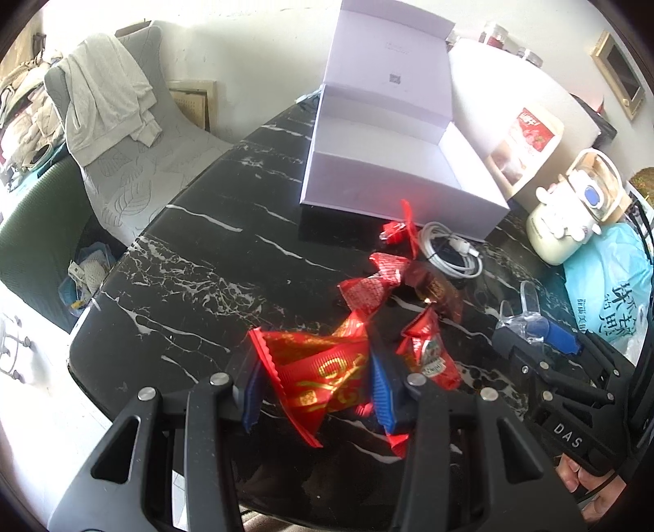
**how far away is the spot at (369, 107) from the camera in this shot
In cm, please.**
33.6

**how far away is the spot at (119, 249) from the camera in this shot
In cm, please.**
65.0

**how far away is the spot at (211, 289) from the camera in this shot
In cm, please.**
17.5

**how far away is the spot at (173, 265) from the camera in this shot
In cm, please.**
17.9

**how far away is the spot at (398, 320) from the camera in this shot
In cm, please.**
18.6

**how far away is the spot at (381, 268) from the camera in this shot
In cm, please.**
19.3

